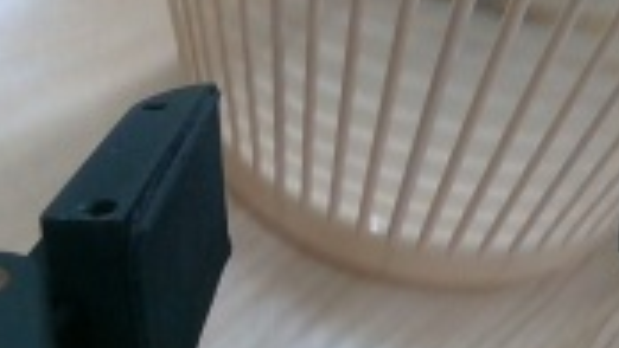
<question>The surface at column 172, row 246: more than 20cm from the lens or not?</question>
<answer>No.</answer>
<question>depth from camera for the surface at column 503, row 111
(Unit: centimeters) Just the number.</question>
<answer>20</answer>
<question>is the camera less than 30cm away from the surface at column 389, row 97</question>
<answer>Yes.</answer>
